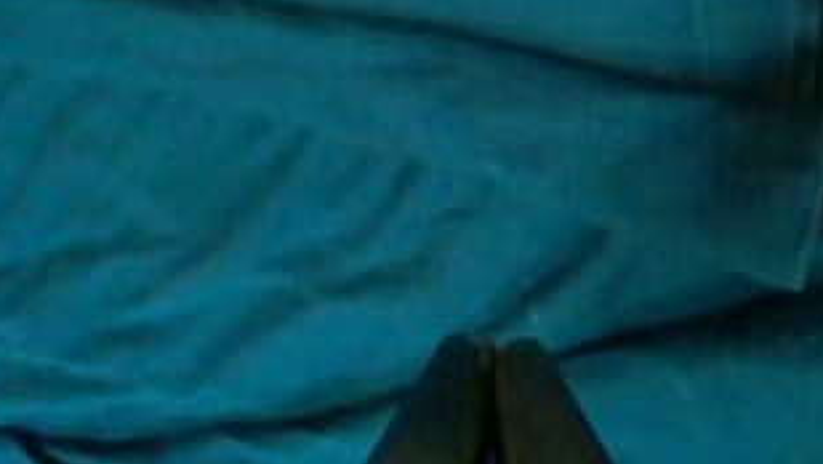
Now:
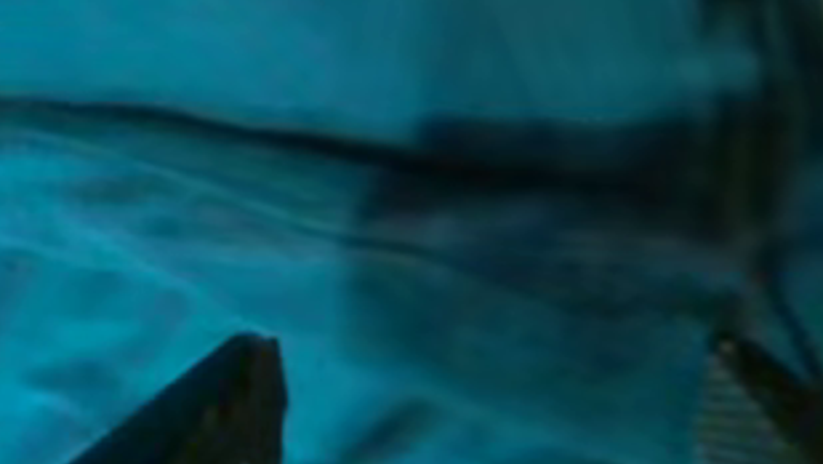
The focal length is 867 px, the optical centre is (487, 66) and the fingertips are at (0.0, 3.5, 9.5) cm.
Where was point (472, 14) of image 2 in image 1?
out of view
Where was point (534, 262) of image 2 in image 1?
[695, 137]
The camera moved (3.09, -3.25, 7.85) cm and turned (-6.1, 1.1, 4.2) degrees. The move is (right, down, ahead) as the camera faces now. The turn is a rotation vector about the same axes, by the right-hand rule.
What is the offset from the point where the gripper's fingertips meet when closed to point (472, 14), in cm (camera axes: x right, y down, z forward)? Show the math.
Match in image 1: out of view, so can't triangulate
Depth ≈ 11.8 cm
Right of the camera = (x - centre x) · depth / focal length = (472 - 487) · 11.8 / 867 = -0.2 cm
Down from the camera = (y - centre y) · depth / focal length = (14 - 66) · 11.8 / 867 = -0.7 cm
Offset = (right, down, depth) - fingertips = (-0.2, -0.7, 11.8) - (0.0, 3.5, 9.5) = (-0.2, -4.2, 2.3) cm
Is that point where the fingertips would close? no
